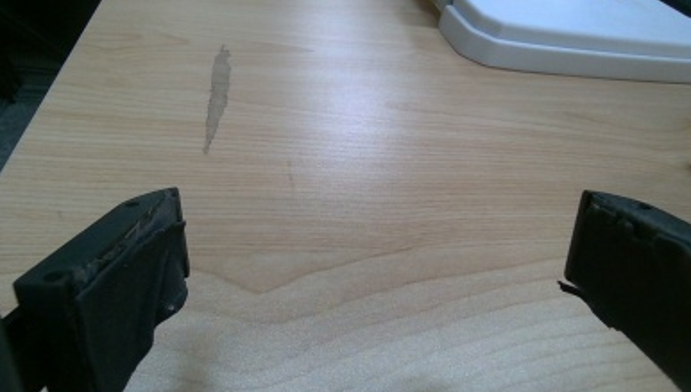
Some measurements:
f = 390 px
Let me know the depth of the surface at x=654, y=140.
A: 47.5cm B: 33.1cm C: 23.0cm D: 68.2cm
C
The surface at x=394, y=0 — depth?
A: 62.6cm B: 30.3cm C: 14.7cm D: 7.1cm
B
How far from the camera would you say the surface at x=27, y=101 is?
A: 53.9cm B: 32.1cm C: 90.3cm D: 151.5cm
C
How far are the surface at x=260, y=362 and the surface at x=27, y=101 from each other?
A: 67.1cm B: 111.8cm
B
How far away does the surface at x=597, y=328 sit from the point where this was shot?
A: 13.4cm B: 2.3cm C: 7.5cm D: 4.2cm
A
